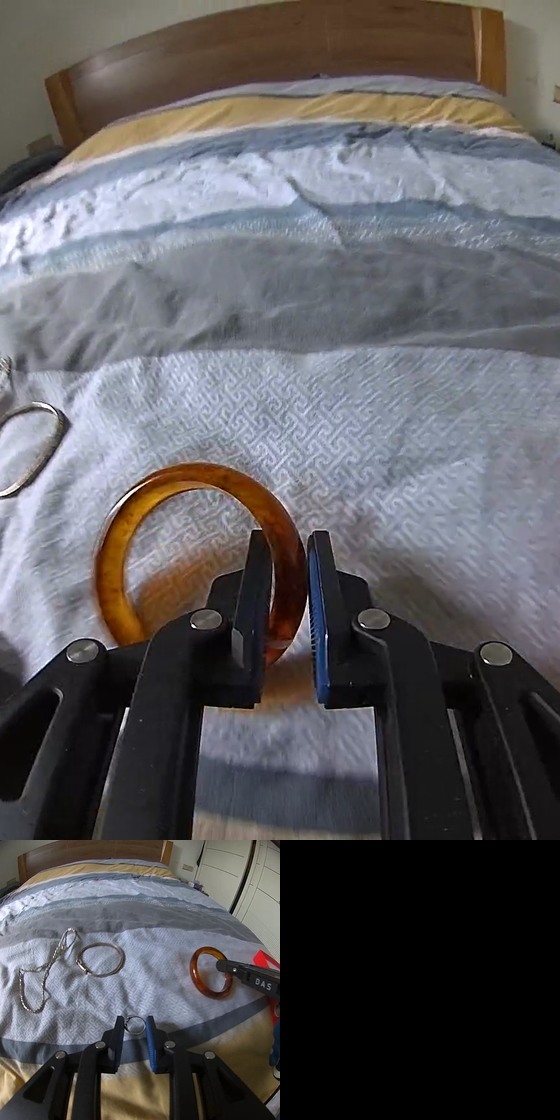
Tell me how far into the scene pixel x=69, y=987 sits, measured from the camera. Measure in cm. Just the number. -> 14.3
i need the depth for pixel x=151, y=1095
Measure in cm. Just the number. -> 8.9
How far does the camera sit from pixel x=77, y=1008 (cm)? Just the number. -> 13.0
Using depth, how far is pixel x=65, y=1045 from pixel x=151, y=1095 (cm)? Just the number. -> 9.5
Say which is nearer to the lens: pixel x=180, y=944 or pixel x=65, y=1045. -> pixel x=65, y=1045
